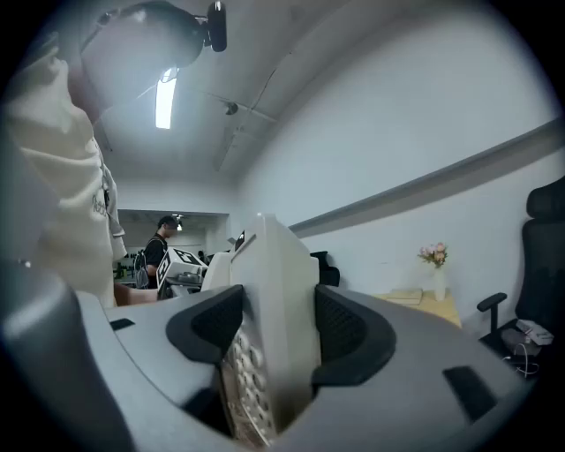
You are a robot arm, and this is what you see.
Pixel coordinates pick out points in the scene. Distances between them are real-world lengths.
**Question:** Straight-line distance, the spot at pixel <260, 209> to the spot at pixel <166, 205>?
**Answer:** The spot at pixel <260, 209> and the spot at pixel <166, 205> are 208cm apart.

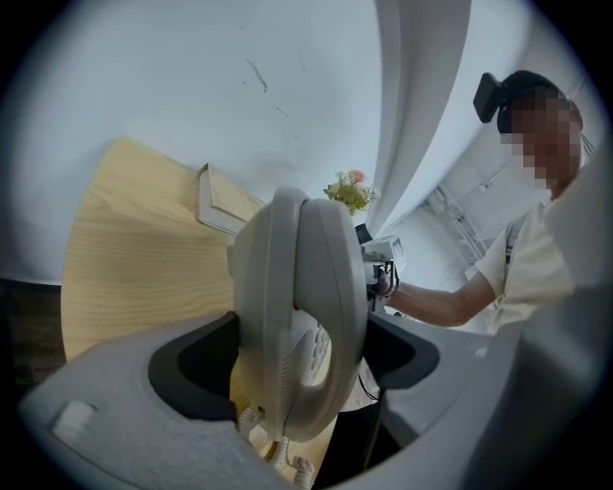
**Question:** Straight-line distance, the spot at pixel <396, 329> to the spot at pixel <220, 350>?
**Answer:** The spot at pixel <396, 329> and the spot at pixel <220, 350> are 11cm apart.

